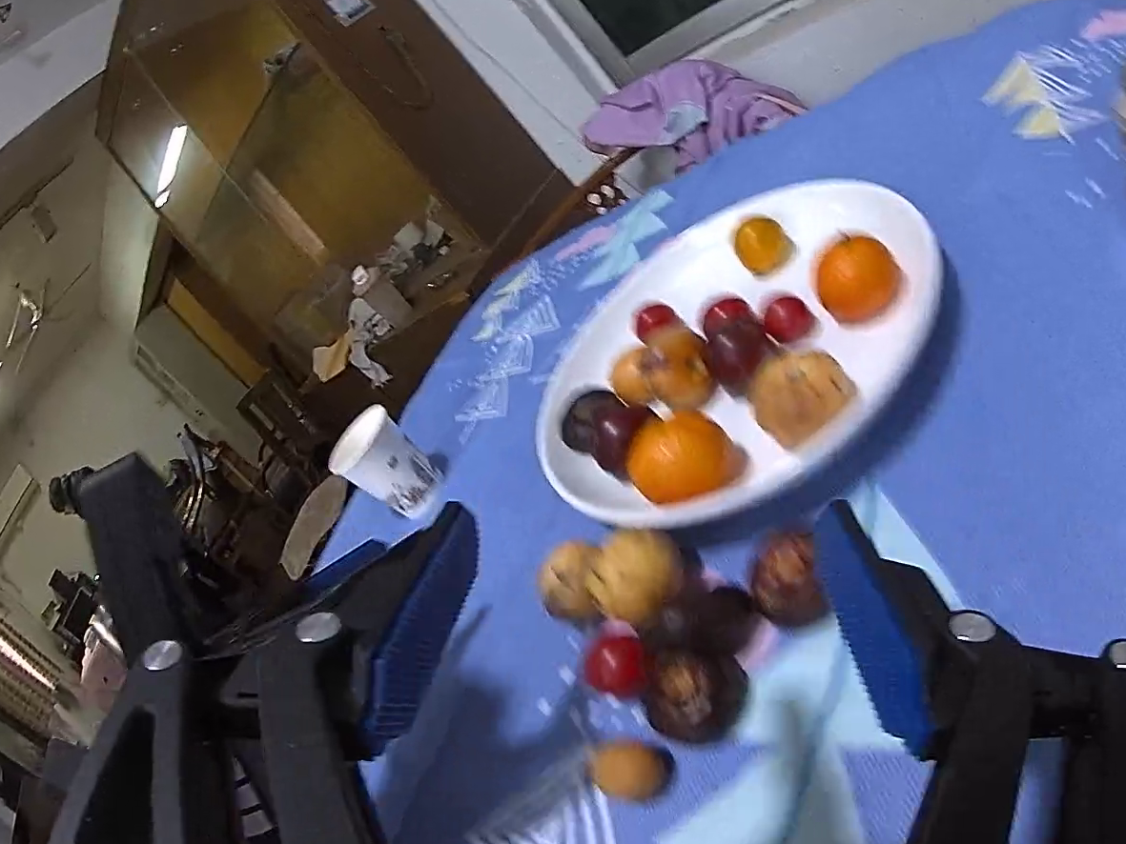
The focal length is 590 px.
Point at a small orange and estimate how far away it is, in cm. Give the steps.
Location: (860, 279)
Edges: (826, 249), (886, 308)
Size in the image = √((886 − 826)² + (308 − 249)²) = 84 px
Real size ≈ 4.3 cm
Depth = focal length × real size / size in the image = 590 × 4.3 / 84 = 30.2 cm
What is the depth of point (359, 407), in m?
1.670
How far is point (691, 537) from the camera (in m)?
0.280
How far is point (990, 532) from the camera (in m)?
0.186
